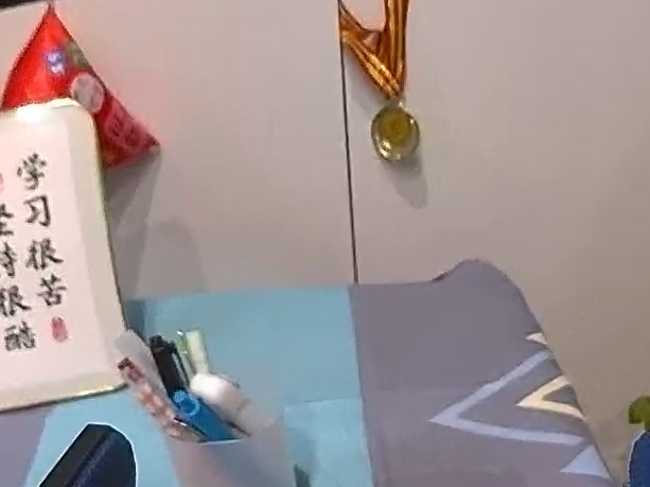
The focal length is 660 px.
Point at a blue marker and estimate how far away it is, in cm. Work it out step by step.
Location: (192, 410)
Opposite edges: (173, 392), (226, 440)
Apparent span = sqrt((226 - 173)^2 + (440 - 392)^2) = 72 px
True span: about 3.6 cm
Distance from the camera = focal length * true span / apparent span = 660 * 3.6 / 72 = 33.0 cm
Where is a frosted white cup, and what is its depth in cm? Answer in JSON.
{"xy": [233, 486], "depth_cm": 32.2}
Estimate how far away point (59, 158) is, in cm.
48.4
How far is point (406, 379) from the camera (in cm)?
50.7
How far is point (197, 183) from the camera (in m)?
0.778
